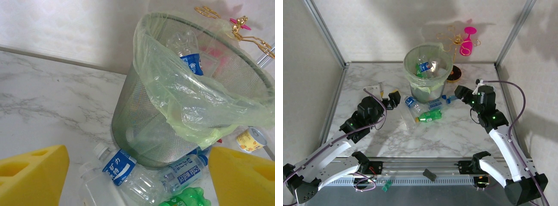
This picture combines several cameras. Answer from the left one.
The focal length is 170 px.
**Question:** Measure how far the white-capped blue-label bottle at [120, 166] is from the gripper's fingertips. Measure in cm. Just the number.
**Answer:** 25.5

